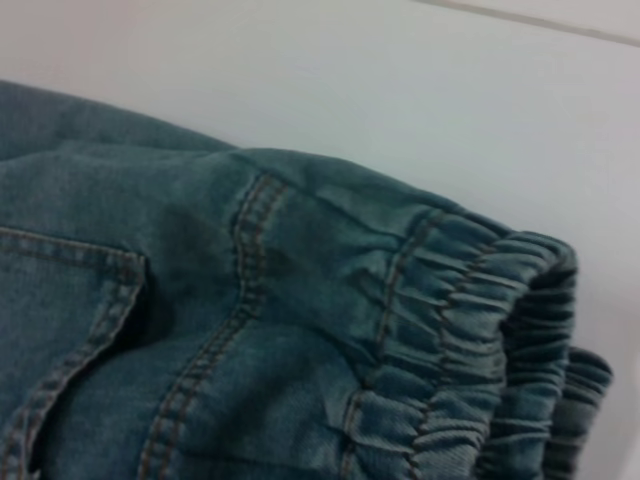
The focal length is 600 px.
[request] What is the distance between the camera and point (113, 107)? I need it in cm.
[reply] 31.5 cm
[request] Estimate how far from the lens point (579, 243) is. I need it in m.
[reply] 0.252 m
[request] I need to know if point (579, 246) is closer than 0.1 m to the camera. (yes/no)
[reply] no
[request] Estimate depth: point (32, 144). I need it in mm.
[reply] 315 mm
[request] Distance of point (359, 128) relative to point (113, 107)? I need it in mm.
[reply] 128 mm
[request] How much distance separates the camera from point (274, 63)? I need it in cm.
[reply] 32.6 cm
